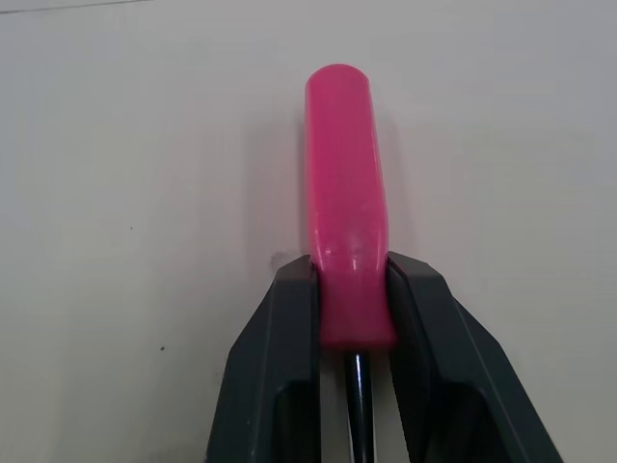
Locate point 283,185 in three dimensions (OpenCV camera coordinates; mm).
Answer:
(-8, -14, 120)

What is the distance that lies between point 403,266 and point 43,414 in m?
0.091

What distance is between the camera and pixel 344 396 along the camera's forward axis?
0.289 ft

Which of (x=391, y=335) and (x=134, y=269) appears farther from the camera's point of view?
(x=134, y=269)

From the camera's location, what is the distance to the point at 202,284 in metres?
0.105

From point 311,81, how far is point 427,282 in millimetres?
69

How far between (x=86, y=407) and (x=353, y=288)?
7.0 cm

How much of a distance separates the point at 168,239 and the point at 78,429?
0.052 metres

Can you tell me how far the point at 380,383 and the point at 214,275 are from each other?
0.172ft

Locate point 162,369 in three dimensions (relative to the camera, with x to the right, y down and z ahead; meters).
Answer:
(-0.037, 0.035, 0.093)

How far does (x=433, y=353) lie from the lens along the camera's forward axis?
0.199 ft

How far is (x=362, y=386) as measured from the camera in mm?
79

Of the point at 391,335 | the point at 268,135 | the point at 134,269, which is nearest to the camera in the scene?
the point at 391,335

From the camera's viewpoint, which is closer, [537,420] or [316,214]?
[537,420]

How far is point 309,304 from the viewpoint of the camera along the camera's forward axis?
6.9cm

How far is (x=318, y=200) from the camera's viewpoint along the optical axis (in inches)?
3.67

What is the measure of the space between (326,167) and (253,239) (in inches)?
1.25

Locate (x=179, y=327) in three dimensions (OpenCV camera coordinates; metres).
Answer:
(-0.034, 0.025, 0.099)

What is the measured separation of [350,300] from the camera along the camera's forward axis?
0.080 m

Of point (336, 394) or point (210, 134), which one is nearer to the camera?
point (336, 394)

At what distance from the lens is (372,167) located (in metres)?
0.096

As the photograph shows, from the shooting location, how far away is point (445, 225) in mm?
112

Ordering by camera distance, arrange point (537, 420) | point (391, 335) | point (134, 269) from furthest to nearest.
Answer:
point (134, 269)
point (391, 335)
point (537, 420)
